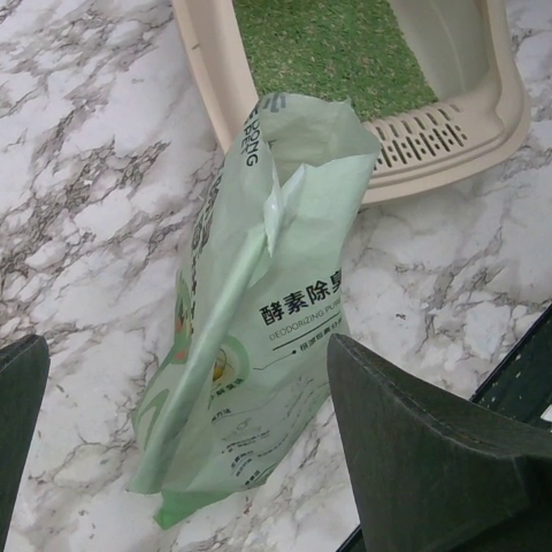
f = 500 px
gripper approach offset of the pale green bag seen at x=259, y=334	67 mm
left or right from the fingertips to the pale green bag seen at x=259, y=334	right
